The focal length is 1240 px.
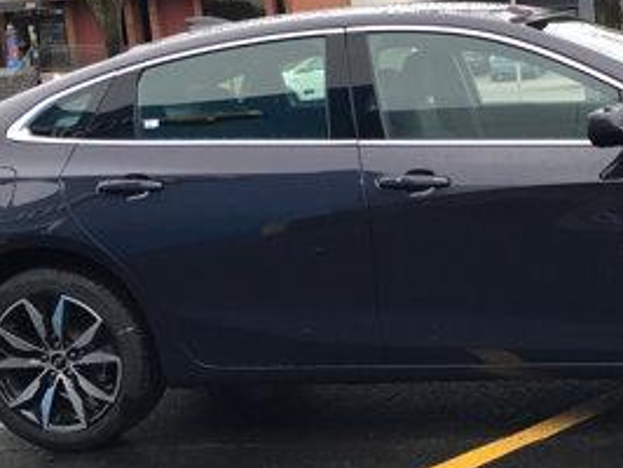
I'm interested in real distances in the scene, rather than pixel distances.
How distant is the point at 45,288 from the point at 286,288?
99cm

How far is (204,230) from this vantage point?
4.81 metres

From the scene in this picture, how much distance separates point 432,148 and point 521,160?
0.34m

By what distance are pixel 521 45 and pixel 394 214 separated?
0.78 meters

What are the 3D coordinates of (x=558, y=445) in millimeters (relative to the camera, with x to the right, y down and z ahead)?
(938, 809, 4638)

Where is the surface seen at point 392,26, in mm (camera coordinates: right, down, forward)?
(307, -783, 4707)

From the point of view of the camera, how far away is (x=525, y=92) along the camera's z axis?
4.54m

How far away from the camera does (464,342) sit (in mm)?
4562

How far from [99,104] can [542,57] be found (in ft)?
5.83

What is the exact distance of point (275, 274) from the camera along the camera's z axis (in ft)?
15.6

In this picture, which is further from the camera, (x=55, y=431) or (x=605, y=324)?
(x=55, y=431)

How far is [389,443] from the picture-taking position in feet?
16.1

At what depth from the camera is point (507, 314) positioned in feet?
14.7

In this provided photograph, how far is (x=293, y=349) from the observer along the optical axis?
15.8 ft

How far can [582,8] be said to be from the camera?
11755mm

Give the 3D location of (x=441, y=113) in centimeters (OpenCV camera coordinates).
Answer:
(49, -45, 463)

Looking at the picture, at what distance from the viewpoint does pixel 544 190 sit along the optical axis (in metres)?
4.38

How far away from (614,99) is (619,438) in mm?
1297

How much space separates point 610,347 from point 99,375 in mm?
2065
